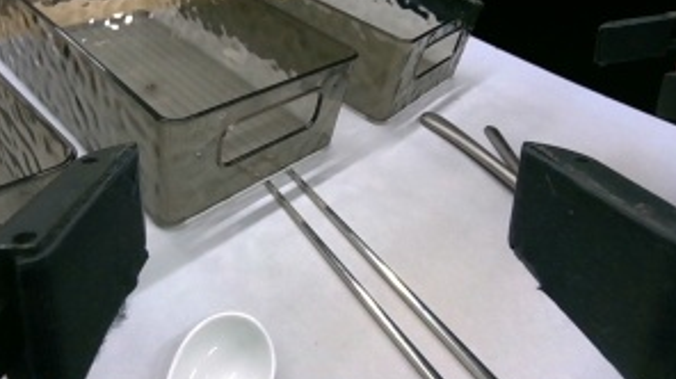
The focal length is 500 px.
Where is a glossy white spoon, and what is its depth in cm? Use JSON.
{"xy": [224, 361], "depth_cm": 22.2}
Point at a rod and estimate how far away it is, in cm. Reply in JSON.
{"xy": [441, 128], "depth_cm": 41.0}
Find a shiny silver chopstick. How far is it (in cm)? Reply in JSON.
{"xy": [430, 371], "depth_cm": 23.6}
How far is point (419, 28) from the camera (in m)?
0.51
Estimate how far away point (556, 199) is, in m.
0.08
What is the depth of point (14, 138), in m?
0.26
